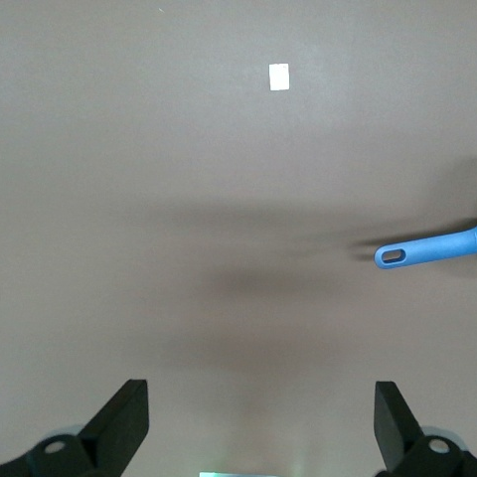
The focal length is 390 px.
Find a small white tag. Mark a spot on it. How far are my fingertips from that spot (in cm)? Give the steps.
Where the fingertips would meet: at (263, 388), depth ≈ 16.4 cm
Small white tag: at (279, 76), depth ≈ 48.7 cm
Forward = object depth - fingertip depth = 48.7 - 16.4 = 32.3 cm
Right of the fingertips ≈ 0.1 cm
Down from the fingertips ≈ -27.4 cm
Distance = √(forward² + right² + down²) = √(32.3² + 0.1² + (-27.4)²) = 42.4 cm
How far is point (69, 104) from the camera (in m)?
0.493
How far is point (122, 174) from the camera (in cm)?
51.7
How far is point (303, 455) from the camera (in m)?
0.645
